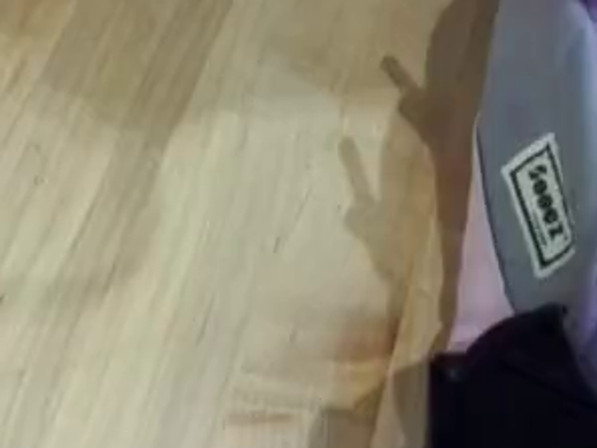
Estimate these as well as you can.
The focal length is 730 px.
Q: Does the surface at 55,308 or the surface at 485,410 sit farther from the camera? Use a full sentence.
A: Of the pair the surface at 55,308 and the surface at 485,410, the one farther out is the surface at 55,308.
Q: The surface at 127,350 is how far from the camera? Use a full sentence.
A: The surface at 127,350 has a depth from the camera of 22.6 cm.
Q: What distance separates the surface at 386,268 from the camera? Use a full sentence.
A: The distance from the camera to the surface at 386,268 comes out to 25.3 cm.
Q: Work out how far the surface at 123,344 is from the surface at 216,191. Use a full sentence.
A: A string stretched from the surface at 123,344 to the surface at 216,191 would measure 5.9 cm.
